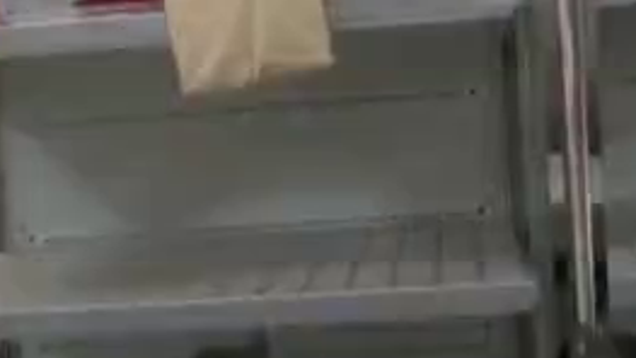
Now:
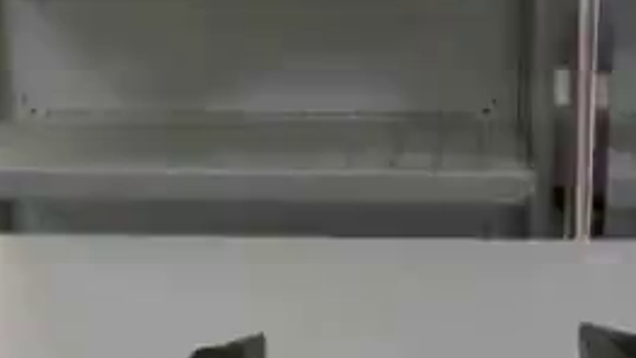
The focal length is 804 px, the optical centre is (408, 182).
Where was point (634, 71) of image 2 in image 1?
[625, 161]
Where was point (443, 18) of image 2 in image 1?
[432, 123]
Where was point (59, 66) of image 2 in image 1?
[56, 194]
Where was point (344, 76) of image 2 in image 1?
[339, 185]
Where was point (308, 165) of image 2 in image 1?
[310, 286]
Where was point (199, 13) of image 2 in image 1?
[192, 133]
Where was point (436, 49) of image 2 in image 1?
[428, 153]
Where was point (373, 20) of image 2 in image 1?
[364, 129]
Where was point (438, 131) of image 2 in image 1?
[436, 237]
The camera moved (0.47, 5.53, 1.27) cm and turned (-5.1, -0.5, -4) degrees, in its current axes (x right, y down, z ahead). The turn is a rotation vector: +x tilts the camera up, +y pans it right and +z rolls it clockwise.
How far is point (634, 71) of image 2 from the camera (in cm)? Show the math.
Match in image 1: (625, 161)
Lens distortion: small
Without the rotation = (625, 161) rotated by (5.1, 0.5, 4) degrees = (637, 105)
Shift in y = 105 - 71 = 34 px
Pixels from centre = 105 - 182 = -77 px
Depth = (focal length × move down - pixels from centre × move ahead) / shift = (804 × 5.53 - (-77) × 1.27) / 34 = (4446.12 - (-97.79)) / 34 = 4543.91 / 34 = 133.6 cm
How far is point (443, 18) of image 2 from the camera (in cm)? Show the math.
Match in image 1: (432, 123)
Lens distortion: small
Without the rotation = (432, 123) rotated by (5.1, 0.5, 4) degrees = (446, 53)
Shift in y = 53 - 18 = 35 px
Pixels from centre = 53 - 182 = -129 px
Depth = (focal length × move down - pixels from centre × move ahead) / shift = (804 × 5.53 - (-129) × 1.27) / 35 = (4446.12 - (-163.83)) / 35 = 4609.95 / 35 = 131.7 cm
